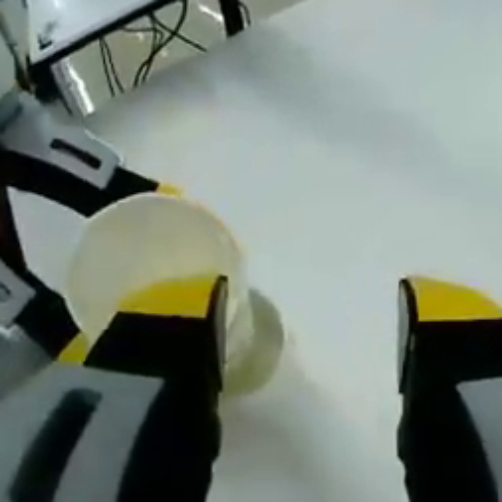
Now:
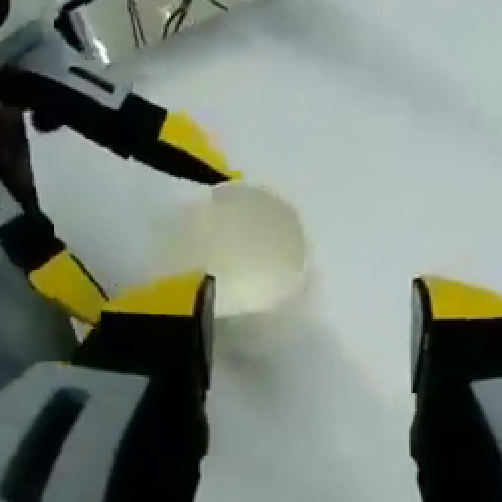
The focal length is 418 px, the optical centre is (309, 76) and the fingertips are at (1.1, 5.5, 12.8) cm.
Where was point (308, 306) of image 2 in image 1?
[287, 364]
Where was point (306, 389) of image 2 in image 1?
[290, 433]
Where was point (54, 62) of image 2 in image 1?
[34, 138]
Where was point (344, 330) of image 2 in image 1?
[324, 382]
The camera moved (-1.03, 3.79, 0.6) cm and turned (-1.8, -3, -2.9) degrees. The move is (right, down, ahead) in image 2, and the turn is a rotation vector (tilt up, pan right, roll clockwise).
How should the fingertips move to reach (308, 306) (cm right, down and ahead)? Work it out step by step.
Match in image 1: (287, 364)
Lens distortion: too large to triangulate
Estimated depth ≈ 26.5 cm
Right of the camera ≈ -0.1 cm
Down from the camera ≈ 16.3 cm
From the fingertips = (right, down, depth) - fingertips = (-0.1, 16.3, 26.5) - (1.1, 5.5, 12.8) = (-1.2, 10.8, 13.7) cm
Is that point where the fingertips would close? no
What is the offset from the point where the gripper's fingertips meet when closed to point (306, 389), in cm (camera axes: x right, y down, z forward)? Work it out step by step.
Match in image 1: (290, 433)
Lens distortion: too large to triangulate
Estimated depth ≈ 21.3 cm
Right of the camera ≈ -0.2 cm
Down from the camera ≈ 20.1 cm
From the fingertips = (right, down, depth) - fingertips = (-0.2, 20.1, 21.3) - (1.1, 5.5, 12.8) = (-1.3, 14.6, 8.5) cm
Is that point where the fingertips would close? no
